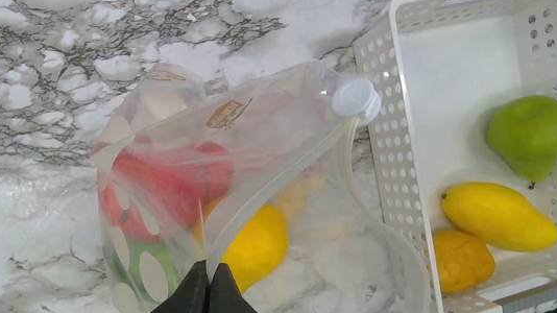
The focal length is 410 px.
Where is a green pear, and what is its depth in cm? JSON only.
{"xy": [525, 127], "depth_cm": 39.0}
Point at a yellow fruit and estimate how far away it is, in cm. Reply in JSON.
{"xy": [490, 211], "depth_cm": 39.7}
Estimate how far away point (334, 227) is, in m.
0.426
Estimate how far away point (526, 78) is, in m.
0.440
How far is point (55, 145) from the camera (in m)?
0.370
